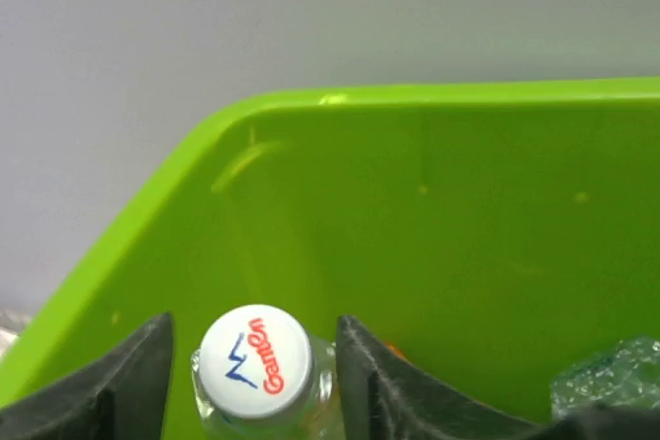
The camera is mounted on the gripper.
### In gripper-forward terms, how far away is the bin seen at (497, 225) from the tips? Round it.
10 centimeters

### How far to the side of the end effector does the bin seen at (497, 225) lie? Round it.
right by 12 centimeters

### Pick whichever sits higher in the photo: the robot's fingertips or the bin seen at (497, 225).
the bin seen at (497, 225)

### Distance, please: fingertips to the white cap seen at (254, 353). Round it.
1 centimeter

